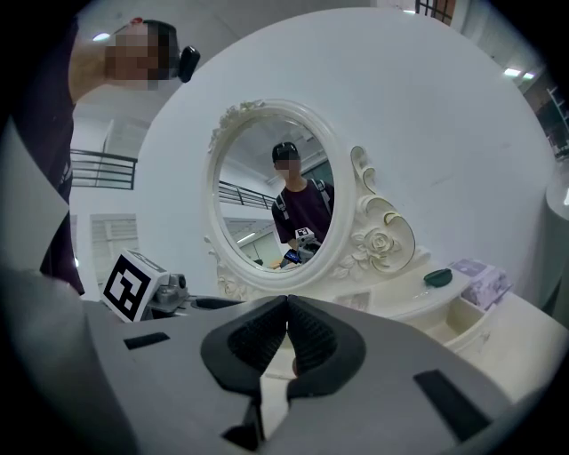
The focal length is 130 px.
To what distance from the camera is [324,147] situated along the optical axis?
32.1 cm

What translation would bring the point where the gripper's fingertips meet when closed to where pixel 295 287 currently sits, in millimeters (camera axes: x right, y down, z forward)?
(30, 107, 248)

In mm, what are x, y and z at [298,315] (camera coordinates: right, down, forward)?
(8, 65, 91)

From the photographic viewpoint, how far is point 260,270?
43.2cm

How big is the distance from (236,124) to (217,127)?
11.0 cm

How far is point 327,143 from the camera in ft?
1.008

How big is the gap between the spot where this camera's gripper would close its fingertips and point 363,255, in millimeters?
263

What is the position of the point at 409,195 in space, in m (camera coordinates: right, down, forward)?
(0.293, -0.084, 0.252)

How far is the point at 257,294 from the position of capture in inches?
16.79

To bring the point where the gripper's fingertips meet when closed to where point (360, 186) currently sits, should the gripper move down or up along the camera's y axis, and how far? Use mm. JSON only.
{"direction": "up", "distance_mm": 156}

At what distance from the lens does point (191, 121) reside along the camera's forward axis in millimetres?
601

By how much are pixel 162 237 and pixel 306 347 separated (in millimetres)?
1209

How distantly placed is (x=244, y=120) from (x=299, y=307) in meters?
0.623

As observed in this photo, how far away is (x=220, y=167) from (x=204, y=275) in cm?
50.9

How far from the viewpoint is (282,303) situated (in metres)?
0.100

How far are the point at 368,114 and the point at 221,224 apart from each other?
0.627m

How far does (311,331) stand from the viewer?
7.5 cm

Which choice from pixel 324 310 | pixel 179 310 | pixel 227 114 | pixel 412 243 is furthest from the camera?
pixel 227 114

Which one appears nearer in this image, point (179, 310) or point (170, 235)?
point (179, 310)

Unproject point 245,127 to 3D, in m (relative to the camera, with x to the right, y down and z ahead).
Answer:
(-0.167, -0.413, 0.453)

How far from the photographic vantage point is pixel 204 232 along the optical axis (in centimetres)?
50.8

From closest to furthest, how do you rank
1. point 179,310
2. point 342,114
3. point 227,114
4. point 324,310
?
point 324,310, point 179,310, point 342,114, point 227,114

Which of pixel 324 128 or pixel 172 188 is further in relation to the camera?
pixel 172 188

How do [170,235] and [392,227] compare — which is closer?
[392,227]

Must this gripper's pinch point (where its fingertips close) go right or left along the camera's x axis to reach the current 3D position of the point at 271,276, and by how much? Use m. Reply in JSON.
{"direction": "left", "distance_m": 0.040}

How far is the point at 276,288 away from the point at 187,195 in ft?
2.119

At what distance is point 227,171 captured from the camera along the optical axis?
52.7 cm
